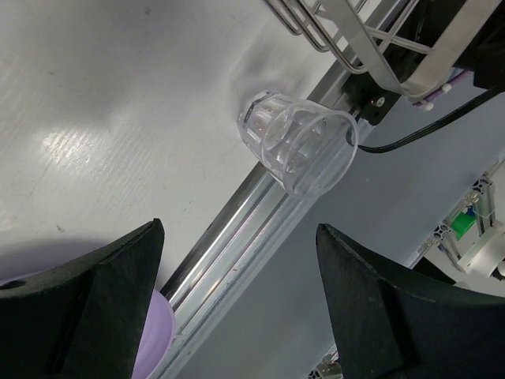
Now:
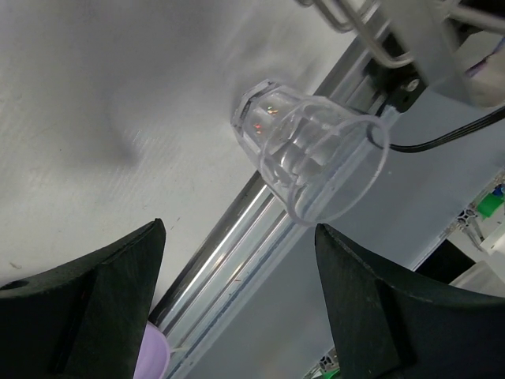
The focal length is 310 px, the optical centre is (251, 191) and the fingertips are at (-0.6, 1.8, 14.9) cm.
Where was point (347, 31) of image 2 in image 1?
[326, 51]
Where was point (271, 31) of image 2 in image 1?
[271, 54]
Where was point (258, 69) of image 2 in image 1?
[260, 82]
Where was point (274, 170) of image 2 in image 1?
[272, 162]
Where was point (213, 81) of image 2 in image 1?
[225, 89]
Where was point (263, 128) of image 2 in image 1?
[263, 126]
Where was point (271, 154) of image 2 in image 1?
[269, 150]
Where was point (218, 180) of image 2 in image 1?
[224, 171]
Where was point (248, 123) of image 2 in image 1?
[251, 122]
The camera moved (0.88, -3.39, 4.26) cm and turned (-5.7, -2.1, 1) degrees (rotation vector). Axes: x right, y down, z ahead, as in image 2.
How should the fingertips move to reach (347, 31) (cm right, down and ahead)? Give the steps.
Match in image 1: (326, 51)
Lens distortion: small
Corrected for the turn = (326, 51) rotated by (5.7, 2.1, -1) degrees = (340, 9)
Parallax in y = 9 - 31 = -22 px
Pixels from centre = 9 - 191 = -182 px
Depth = (focal length × move down - pixels from centre × move ahead) / parallax = (310 × (-3.39) - (-182) × 4.26) / (-22) = (-1050.9 - (-775.32)) / (-22) = -275.58 / (-22) = 12.5 cm
Right of the camera = (x - centre x) × depth / focal length = (347 - 251) × 12.5 / 310 = 3.9 cm
Down from the camera = (y - centre y) × depth / focal length = (31 - 191) × 12.5 / 310 = -6.5 cm
From the fingertips = (right, down, depth) - fingertips = (3.9, -6.5, 12.5) - (-0.6, 1.8, 14.9) = (4.5, -8.3, -2.4) cm
Between the fingers? no
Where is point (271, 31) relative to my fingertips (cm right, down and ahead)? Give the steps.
Match in image 1: (271, 54)
Lens distortion: small
Corrected for the turn = (271, 54) rotated by (5.7, 2.1, -1) degrees = (281, 14)
Parallax in y = 14 - 31 = -17 px
Pixels from centre = 14 - 191 = -177 px
Depth = (focal length × move down - pixels from centre × move ahead) / parallax = (310 × (-3.39) - (-177) × 4.26) / (-17) = (-1050.9 - (-754.02)) / (-17) = -296.88 / (-17) = 17.5 cm
Right of the camera = (x - centre x) × depth / focal length = (271 - 251) × 17.5 / 310 = 1.1 cm
Down from the camera = (y - centre y) × depth / focal length = (31 - 191) × 17.5 / 310 = -9.0 cm
From the fingertips = (right, down, depth) - fingertips = (1.1, -9.0, 17.5) - (-0.6, 1.8, 14.9) = (1.7, -10.8, 2.6) cm
Between the fingers? no
